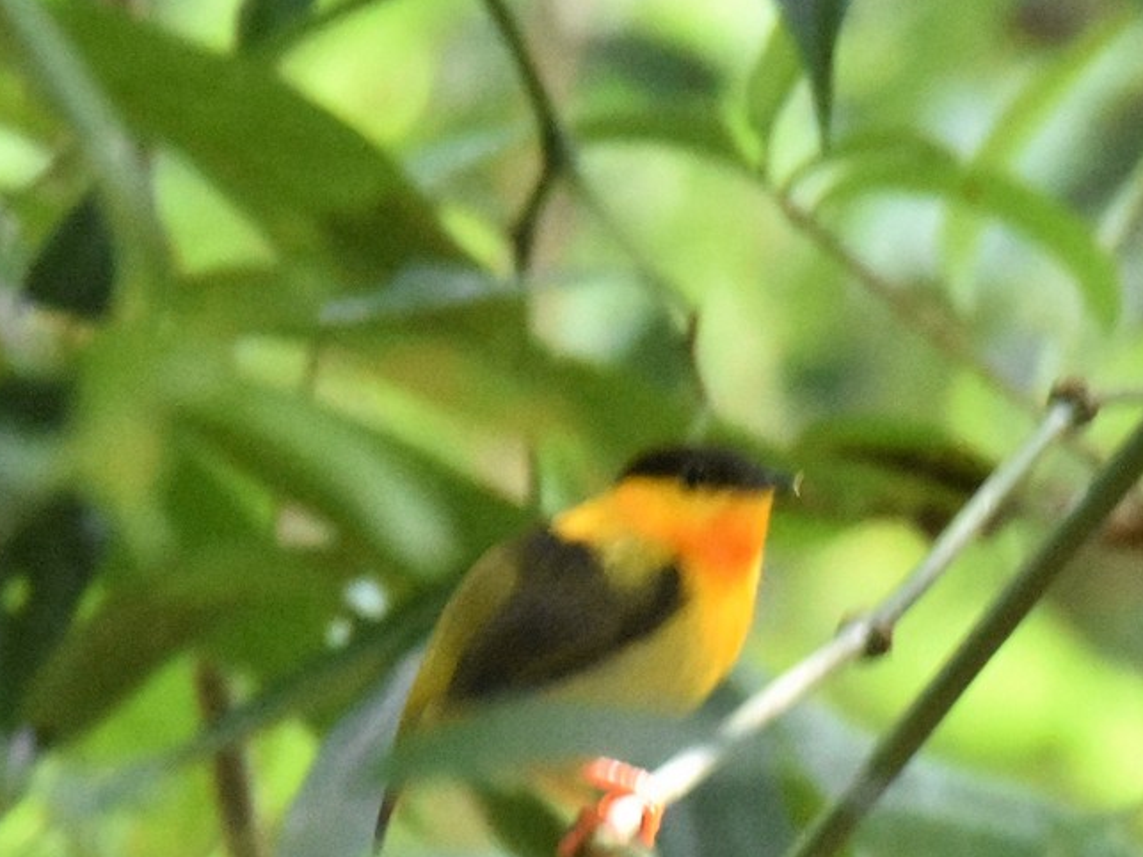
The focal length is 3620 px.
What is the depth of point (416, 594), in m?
0.72
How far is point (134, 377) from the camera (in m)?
0.63
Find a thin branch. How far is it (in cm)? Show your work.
Position in the image: (859, 628)
Edge pixels: (598, 841), (1094, 406)
Span in pixels = √((1094 - 598)² + (841 - 406)²) = 660 px
True span ≈ 10.9 cm
Depth = focal length × true span / span in pixels = 3620 × 10.9 / 660 = 59.8 cm
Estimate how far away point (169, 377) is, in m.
0.64
